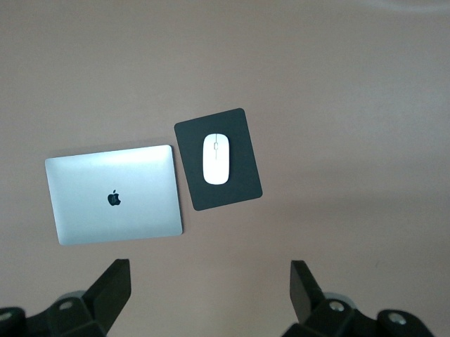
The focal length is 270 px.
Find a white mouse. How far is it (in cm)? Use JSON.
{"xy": [216, 145], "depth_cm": 60.4}
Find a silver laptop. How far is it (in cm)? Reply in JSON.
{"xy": [114, 196], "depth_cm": 63.6}
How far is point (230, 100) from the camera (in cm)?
61.0
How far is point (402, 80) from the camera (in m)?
0.591
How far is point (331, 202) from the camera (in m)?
0.624
